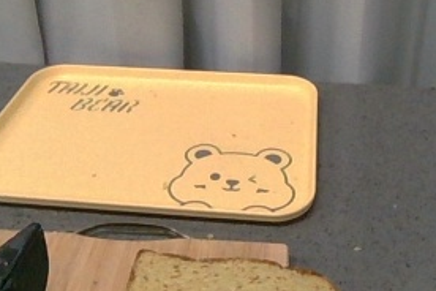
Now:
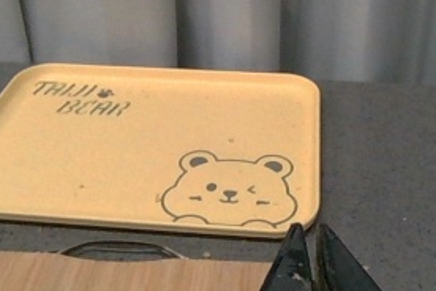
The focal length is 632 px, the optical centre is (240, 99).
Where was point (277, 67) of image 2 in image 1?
[277, 69]
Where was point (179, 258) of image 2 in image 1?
[185, 238]
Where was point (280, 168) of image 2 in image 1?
[279, 160]
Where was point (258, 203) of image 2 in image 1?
[258, 191]
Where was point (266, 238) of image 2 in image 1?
[265, 221]
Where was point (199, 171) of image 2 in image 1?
[204, 162]
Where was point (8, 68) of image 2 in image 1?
[24, 69]
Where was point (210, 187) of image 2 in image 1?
[214, 176]
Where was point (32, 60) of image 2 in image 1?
[47, 62]
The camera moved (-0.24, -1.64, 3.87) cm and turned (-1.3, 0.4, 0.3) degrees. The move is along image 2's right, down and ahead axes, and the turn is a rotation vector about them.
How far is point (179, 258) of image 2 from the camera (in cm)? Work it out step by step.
Same point in image 1: (185, 238)
Lens distortion: small
With the camera's turn undone = (185, 238) rotated by (1.3, -0.4, -0.3) degrees = (182, 223)
Shift in y = 223 - 258 = -35 px
Pixels from centre = 223 - 99 = 124 px
Depth = (focal length × move down - pixels from centre × move ahead) / shift = (632 × (-1.64) - 124 × 3.87) / (-35) = (-1036.48 - 479.88) / (-35) = -1516.36 / (-35) = 43.3 cm
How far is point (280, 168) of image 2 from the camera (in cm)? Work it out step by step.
Same point in image 1: (279, 160)
Lens distortion: small
With the camera's turn undone = (279, 160) rotated by (1.3, -0.4, -0.3) degrees = (275, 145)
Shift in y = 145 - 168 = -23 px
Pixels from centre = 145 - 99 = 46 px
Depth = (focal length × move down - pixels from centre × move ahead) / shift = (632 × (-1.64) - 46 × 3.87) / (-23) = (-1036.48 - 178.02) / (-23) = -1214.5 / (-23) = 52.8 cm
